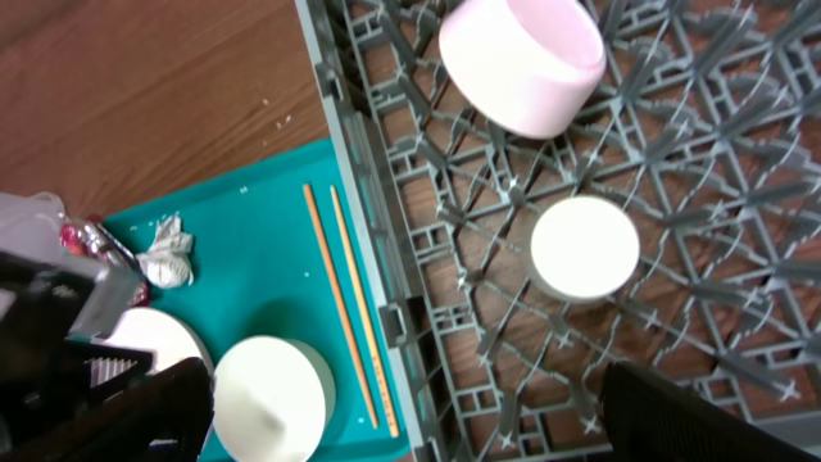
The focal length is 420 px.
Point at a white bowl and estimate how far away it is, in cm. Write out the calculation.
Position in the image: (520, 45)
Endpoints: (447, 69), (603, 69)
Apparent size = 603 - 447 = 156 px
Actual size ~ 9.8 cm
Distance from the camera = focal length * actual size / apparent size = 420 * 9.8 / 156 = 26.4 cm
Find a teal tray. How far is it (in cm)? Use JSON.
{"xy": [258, 294], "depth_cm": 43.3}
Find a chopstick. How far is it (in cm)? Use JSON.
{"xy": [305, 186], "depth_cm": 42.0}
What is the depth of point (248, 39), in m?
0.466
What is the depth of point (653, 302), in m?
0.322
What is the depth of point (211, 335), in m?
0.446
